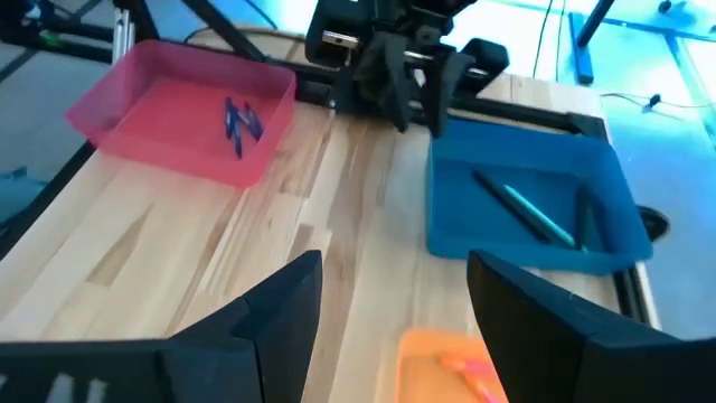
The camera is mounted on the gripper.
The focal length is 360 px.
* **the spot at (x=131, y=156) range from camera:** 49.0 centimeters
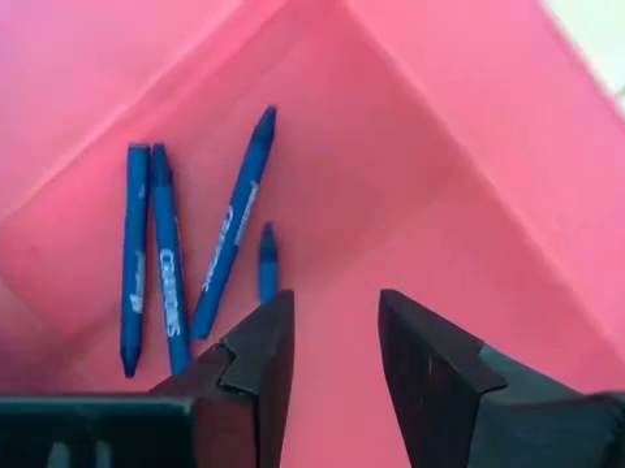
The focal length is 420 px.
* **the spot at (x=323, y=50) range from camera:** 15.2 centimeters
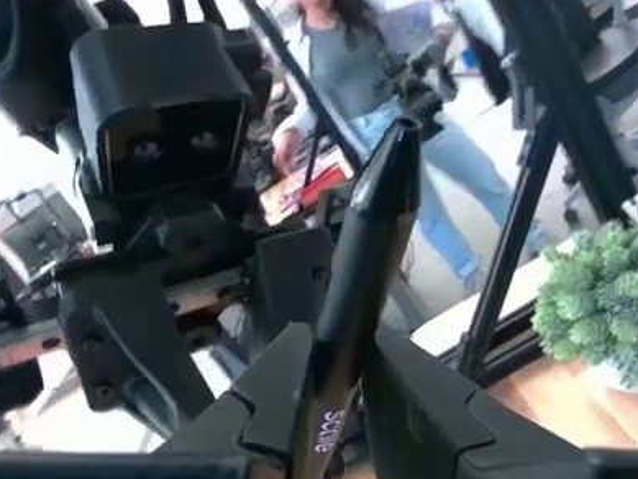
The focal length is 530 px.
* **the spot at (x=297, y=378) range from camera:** 7.8 centimeters
